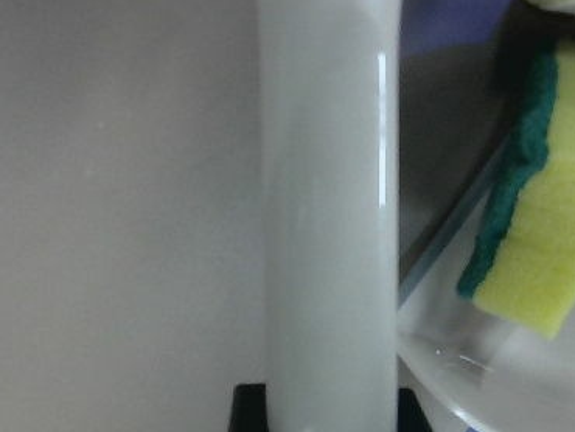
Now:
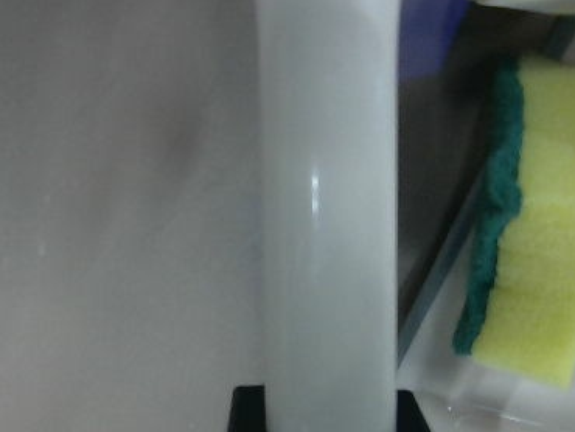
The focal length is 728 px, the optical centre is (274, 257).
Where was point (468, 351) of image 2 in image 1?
[470, 295]
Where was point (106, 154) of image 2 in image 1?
[161, 84]
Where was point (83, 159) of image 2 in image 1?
[139, 85]
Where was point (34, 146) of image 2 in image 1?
[98, 68]
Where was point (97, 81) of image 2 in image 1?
[161, 15]
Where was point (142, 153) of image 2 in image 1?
[193, 86]
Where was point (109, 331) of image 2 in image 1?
[142, 251]
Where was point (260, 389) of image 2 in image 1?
on the gripper
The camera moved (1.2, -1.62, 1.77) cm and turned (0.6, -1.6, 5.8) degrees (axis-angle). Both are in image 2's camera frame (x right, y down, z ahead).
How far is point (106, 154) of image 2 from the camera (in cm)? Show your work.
Same point in image 1: (161, 84)
Lens distortion: small
With the camera's turn undone = (161, 84) rotated by (-0.6, 1.6, -5.8) degrees = (166, 104)
Shift in x = 166 - 106 = 60 px
Pixels from centre = 166 - 274 = -108 px
Depth = (focal length * move right - pixels from centre * move ahead) / shift = (728 * 1.2 - (-108) * 1.77) / 60 = (873.6 - (-191.16)) / 60 = 1064.76 / 60 = 17.7 cm
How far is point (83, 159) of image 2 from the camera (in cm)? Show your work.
Same point in image 1: (139, 85)
Lens distortion: small
With the camera's turn undone = (139, 85) rotated by (-0.6, 1.6, -5.8) degrees = (144, 107)
Shift in x = 144 - 83 = 61 px
Pixels from centre = 144 - 274 = -130 px
Depth = (focal length * move right - pixels from centre * move ahead) / shift = (728 * 1.2 - (-130) * 1.77) / 61 = (873.6 - (-230.1)) / 61 = 1103.7 / 61 = 18.1 cm
